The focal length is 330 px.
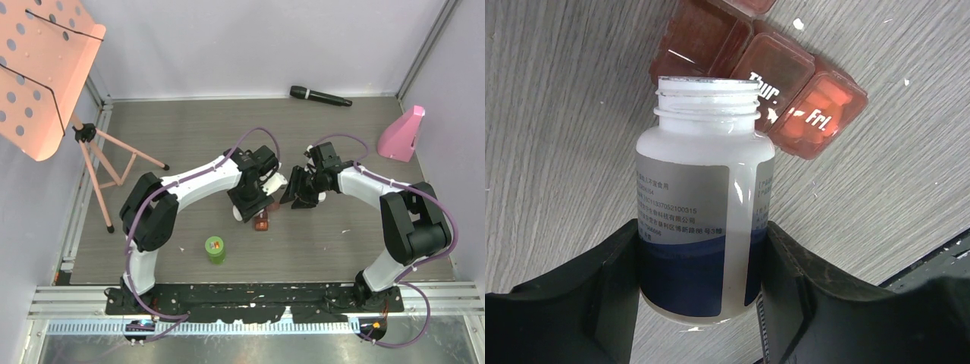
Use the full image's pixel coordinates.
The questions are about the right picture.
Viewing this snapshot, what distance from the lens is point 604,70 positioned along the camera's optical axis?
145mm

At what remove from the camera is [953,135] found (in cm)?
18.4

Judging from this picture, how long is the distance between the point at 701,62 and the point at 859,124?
9.3 cm

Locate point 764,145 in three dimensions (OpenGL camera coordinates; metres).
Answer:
(0.012, 0.012, -0.107)

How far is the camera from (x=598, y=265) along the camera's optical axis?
3.34 inches

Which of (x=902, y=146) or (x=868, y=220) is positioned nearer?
(x=902, y=146)

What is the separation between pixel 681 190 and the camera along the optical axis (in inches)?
3.95

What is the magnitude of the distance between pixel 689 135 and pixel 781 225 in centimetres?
13.8

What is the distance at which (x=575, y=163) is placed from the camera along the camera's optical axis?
0.583ft

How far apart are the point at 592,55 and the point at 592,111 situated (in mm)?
28

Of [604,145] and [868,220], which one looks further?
[868,220]

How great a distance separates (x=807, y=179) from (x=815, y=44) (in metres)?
0.079

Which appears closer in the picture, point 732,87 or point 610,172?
point 732,87

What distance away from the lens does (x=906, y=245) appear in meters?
0.246

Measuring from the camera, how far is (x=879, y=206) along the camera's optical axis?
217 mm

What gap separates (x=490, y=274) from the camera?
238 mm

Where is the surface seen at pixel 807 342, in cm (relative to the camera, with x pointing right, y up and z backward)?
(1.6, -3.3, -6.8)
